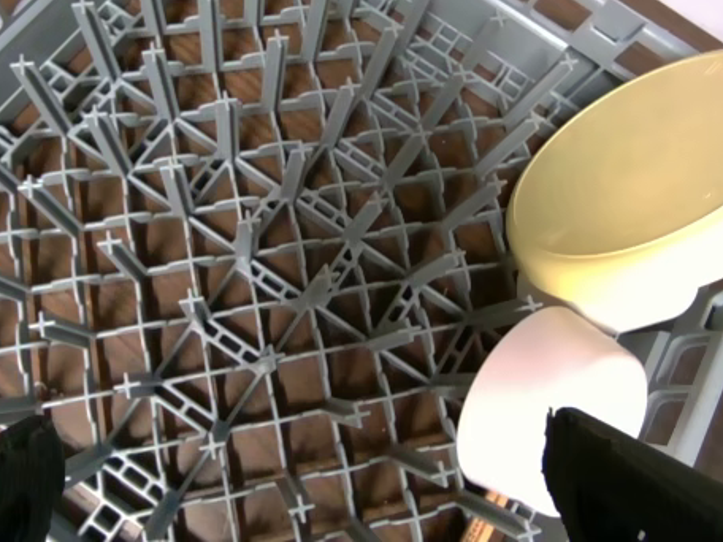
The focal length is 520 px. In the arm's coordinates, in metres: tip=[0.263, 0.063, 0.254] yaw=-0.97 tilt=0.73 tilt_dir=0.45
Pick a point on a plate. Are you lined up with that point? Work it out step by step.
Plate: at (658, 178)
Spot straight below the gripper: (241, 407)
Error right in the picture ≈ 0.212 m
Error up in the picture ≈ 0.122 m
Picture right, in the arm's axes = (cos(yaw), sin(yaw)) = (cos(-0.97), sin(-0.97)) = (0.565, -0.825)
Picture up, in the arm's axes = (-sin(yaw), cos(yaw)) = (0.825, 0.565)
Move = error right × picture right + error up × picture up = 0.212 × (0.565, -0.825) + 0.122 × (0.825, 0.565) = (0.220, -0.106) m
New position = tip + move = (0.263, 0.063) + (0.220, -0.106) = (0.483, -0.043) m
Distance to move = √(0.220² + (-0.106)²) = 0.244 m
Lined up (within 0.02 m)? 0.244 ≥ 0.02, so no
